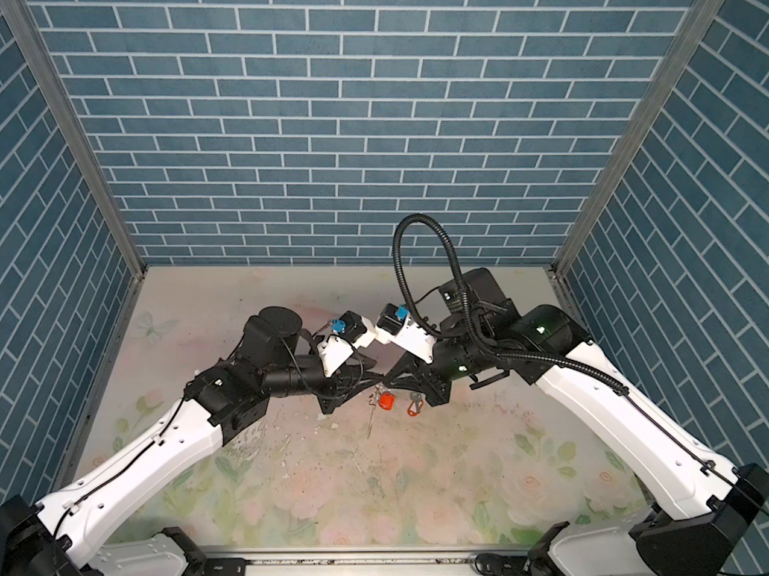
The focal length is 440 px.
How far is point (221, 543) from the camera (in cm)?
79.7
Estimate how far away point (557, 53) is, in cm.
84.7
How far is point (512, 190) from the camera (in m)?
1.086
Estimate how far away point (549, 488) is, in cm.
86.1
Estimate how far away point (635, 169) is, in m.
0.984
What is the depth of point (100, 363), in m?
1.090
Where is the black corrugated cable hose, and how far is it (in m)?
(502, 355), 0.503 m
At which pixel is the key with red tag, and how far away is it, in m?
(414, 409), 0.957 m
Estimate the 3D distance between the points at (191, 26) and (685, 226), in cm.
99.0
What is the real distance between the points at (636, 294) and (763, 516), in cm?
44.9
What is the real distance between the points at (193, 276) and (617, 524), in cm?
106.6
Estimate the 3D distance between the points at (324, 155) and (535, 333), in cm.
68.1
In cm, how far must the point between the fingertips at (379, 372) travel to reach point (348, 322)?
14.0
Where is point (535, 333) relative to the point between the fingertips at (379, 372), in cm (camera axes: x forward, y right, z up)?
-19.7, 15.1, 7.2
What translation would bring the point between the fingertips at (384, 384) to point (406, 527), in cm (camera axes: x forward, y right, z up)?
12.4, 5.5, -28.5
